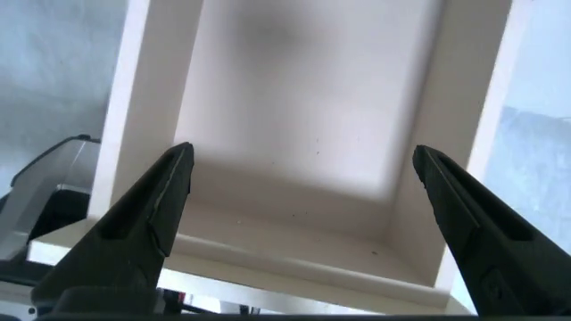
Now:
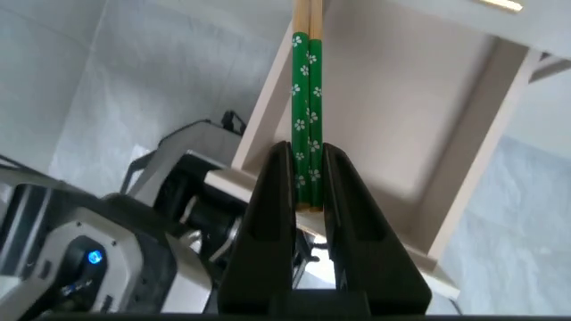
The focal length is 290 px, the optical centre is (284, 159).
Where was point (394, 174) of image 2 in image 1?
[356, 168]
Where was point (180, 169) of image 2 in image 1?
[53, 213]
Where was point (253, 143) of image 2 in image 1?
[122, 163]
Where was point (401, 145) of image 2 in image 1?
[359, 126]
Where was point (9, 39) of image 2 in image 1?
out of view
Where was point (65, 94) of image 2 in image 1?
out of view
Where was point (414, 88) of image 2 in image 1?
[362, 43]
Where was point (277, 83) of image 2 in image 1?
[141, 51]
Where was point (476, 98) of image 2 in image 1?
[448, 44]
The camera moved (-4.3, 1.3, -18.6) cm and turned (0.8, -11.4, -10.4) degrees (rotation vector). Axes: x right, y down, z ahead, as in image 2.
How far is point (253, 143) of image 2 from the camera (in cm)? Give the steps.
In image 1: (122, 163)
Lens distortion: small
Without the rotation = (122, 163) rotated by (-0.8, 11.4, 10.4) degrees = (192, 145)
Disparity in x = 192 - 253 = -61 px
Pixels from centre = 192 - 284 = -92 px
Depth = (focal length * move right - pixels from centre * move ahead) / disparity = (290 * (-4.3) - (-92) * (-18.6)) / (-61) = (-1247 - 1711.2) / (-61) = -2958.2 / (-61) = 48.5 cm
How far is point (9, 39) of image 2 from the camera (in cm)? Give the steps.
In image 1: out of view, so can't triangulate
Estimated depth ~ 84.0 cm
